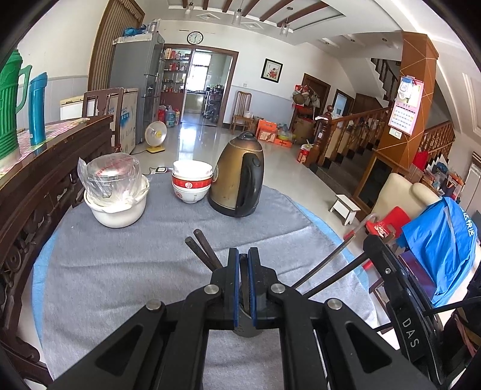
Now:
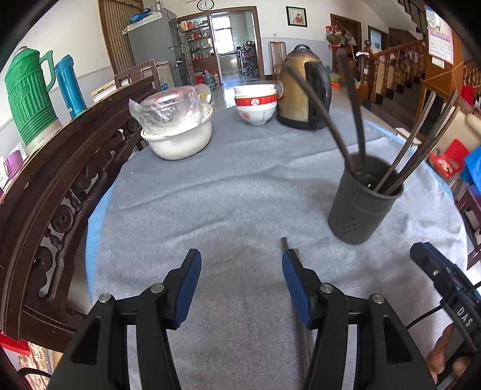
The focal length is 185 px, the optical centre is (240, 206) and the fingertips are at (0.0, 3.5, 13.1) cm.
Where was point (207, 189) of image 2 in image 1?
[132, 271]
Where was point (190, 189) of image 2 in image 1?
[118, 266]
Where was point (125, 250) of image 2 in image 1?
[65, 308]
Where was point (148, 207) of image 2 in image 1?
[84, 273]
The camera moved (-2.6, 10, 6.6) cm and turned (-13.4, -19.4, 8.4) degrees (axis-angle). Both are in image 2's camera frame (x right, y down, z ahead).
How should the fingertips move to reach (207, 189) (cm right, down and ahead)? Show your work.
In image 1: (132, 271)
Lens distortion: too large to triangulate
Depth by eye ≈ 32.4 cm
Right of the camera = (x - centre x) × depth / focal length = (207 - 240) × 32.4 / 185 = -5.8 cm
Down from the camera = (y - centre y) × depth / focal length = (189 - 206) × 32.4 / 185 = -3.0 cm
Offset = (right, down, depth) - fingertips = (-5.8, -3.0, 32.4) - (0.0, 3.5, 13.1) = (-5.8, -6.5, 19.3) cm
If I closed now, would that point be between the fingertips? no
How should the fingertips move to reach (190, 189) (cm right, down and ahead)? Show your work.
In image 1: (118, 266)
Lens distortion: too large to triangulate
Depth by eye ≈ 33.0 cm
Right of the camera ≈ -9.1 cm
Down from the camera ≈ -3.1 cm
Offset = (right, down, depth) - fingertips = (-9.1, -3.1, 33.0) - (0.0, 3.5, 13.1) = (-9.1, -6.6, 19.9) cm
If I closed now, would that point be between the fingertips? no
